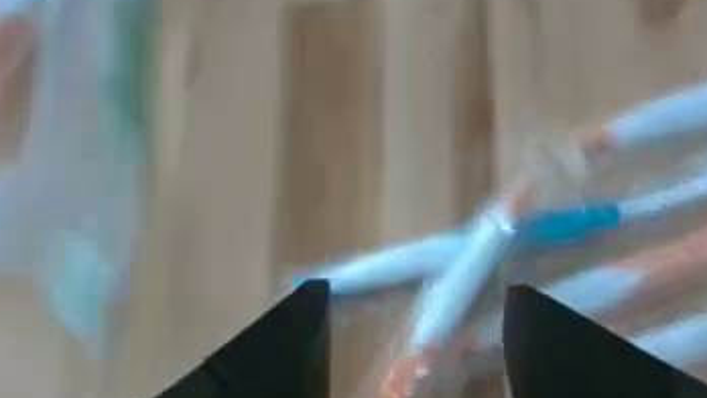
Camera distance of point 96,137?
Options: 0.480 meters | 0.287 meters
0.287 meters
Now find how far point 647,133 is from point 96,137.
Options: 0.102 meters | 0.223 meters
0.223 meters
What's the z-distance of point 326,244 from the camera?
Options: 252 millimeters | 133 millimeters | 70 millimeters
252 millimeters
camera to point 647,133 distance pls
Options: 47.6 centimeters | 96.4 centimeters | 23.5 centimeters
23.5 centimeters
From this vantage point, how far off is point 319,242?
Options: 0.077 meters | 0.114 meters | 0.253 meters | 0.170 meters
0.253 meters
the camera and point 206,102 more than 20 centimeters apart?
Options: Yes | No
Yes
